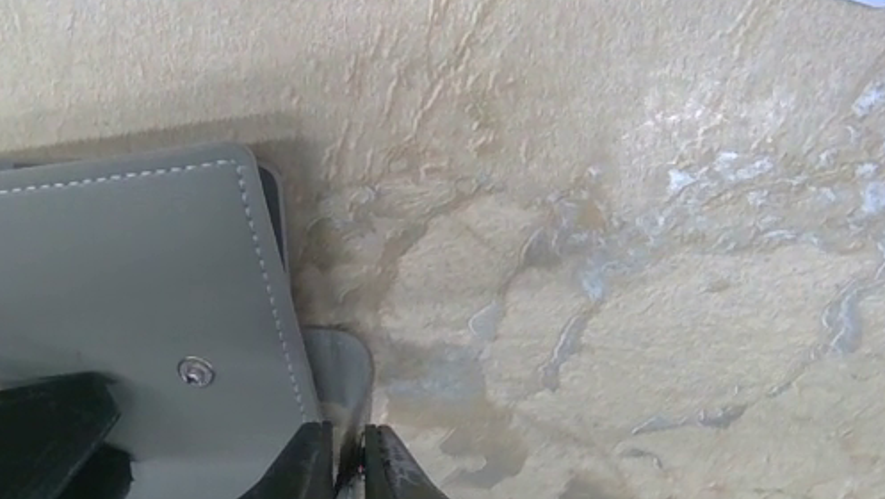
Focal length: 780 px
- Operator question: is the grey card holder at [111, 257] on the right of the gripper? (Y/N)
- N
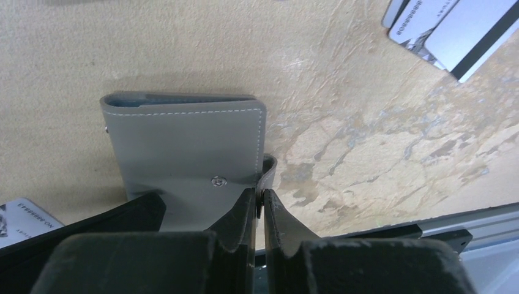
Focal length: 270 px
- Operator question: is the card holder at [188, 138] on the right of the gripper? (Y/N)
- N
